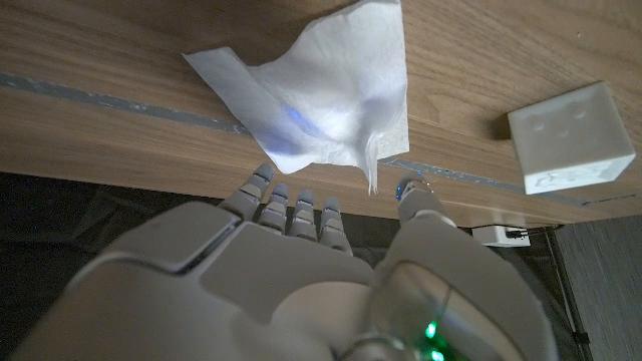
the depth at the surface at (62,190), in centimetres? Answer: 35.7 cm
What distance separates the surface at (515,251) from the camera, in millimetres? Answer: 641 mm
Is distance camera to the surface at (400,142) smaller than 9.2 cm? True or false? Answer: false
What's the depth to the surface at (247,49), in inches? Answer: 5.3 in
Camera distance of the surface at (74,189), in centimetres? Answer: 36.3 cm
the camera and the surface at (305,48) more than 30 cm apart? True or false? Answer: false
